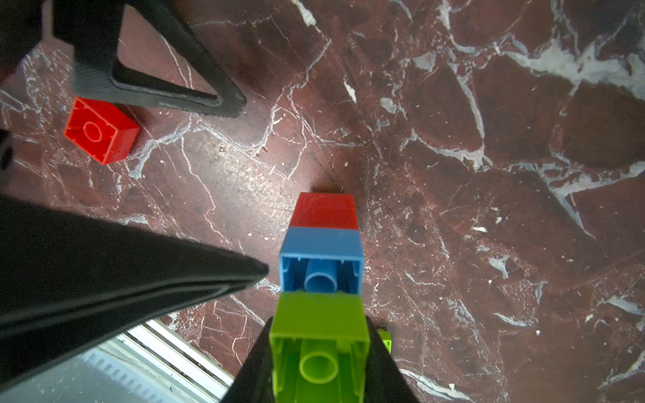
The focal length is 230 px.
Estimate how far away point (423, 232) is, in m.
0.187
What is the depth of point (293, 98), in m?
0.161
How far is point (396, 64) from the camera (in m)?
0.148
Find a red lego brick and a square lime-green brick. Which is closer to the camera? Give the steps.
Red lego brick: pixel (99, 129), depth ≈ 15.9 cm
Square lime-green brick: pixel (314, 318), depth ≈ 7.7 cm
Comparison: 7.7 < 15.9
Answer: square lime-green brick
